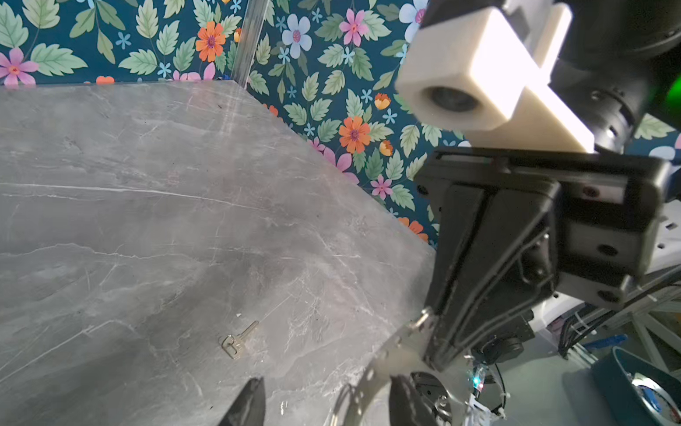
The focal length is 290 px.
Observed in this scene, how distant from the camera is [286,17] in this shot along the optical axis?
29.17 inches

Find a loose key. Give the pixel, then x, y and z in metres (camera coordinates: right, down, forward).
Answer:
(238, 340), at (-0.120, 0.140, 0.334)

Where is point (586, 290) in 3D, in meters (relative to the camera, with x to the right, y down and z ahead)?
(0.116, 0.035, 0.142)

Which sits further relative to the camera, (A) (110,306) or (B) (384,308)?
(B) (384,308)

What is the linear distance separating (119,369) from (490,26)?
36.0 cm

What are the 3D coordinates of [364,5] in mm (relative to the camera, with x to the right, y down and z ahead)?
(50, -418, 655)

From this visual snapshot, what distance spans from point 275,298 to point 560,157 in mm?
350

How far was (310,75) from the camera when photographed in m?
0.763

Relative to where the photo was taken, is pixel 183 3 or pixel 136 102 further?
pixel 183 3

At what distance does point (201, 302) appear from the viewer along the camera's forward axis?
1.128 ft

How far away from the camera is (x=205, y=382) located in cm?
29.1

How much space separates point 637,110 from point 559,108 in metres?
0.086

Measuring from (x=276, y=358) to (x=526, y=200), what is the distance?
31.3 centimetres

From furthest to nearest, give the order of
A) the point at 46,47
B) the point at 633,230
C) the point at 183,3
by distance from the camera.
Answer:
the point at 183,3 → the point at 46,47 → the point at 633,230

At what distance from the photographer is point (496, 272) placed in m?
0.125

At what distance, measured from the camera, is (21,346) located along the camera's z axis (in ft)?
0.791

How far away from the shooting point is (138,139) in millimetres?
479

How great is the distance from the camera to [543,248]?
13.3cm
